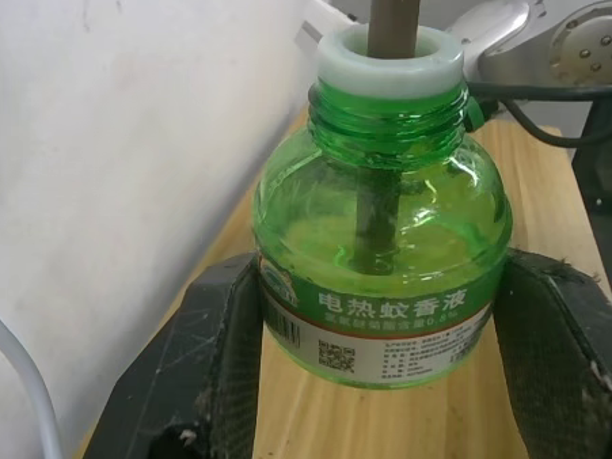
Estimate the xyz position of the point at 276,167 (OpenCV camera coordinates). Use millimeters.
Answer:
(-5, -10, 87)

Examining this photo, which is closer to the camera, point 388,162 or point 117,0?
point 388,162

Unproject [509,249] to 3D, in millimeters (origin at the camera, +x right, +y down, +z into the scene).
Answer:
(35, 3, 91)

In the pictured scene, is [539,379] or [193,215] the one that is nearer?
[539,379]

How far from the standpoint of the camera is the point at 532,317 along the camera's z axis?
0.252 feet

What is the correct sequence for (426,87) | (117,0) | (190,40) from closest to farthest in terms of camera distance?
(426,87) → (117,0) → (190,40)

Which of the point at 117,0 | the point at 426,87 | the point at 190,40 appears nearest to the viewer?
the point at 426,87

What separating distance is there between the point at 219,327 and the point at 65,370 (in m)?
0.228

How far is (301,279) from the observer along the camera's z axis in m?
0.081

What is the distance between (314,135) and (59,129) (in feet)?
0.601

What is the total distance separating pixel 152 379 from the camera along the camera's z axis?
6.5cm

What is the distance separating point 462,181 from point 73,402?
0.260 metres

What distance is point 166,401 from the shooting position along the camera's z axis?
0.062 metres

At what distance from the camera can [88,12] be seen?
23.1cm

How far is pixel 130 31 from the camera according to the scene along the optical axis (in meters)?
0.262

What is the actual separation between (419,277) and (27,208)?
19.4 centimetres

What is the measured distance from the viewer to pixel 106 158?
26.5cm

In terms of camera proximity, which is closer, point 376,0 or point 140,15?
point 376,0

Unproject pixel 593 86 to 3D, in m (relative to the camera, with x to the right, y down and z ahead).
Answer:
(0.142, -0.071, 0.255)

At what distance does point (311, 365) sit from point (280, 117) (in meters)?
0.432

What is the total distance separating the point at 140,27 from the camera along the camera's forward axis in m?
0.269

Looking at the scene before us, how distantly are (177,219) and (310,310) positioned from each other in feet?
0.910

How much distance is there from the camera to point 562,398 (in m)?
0.067
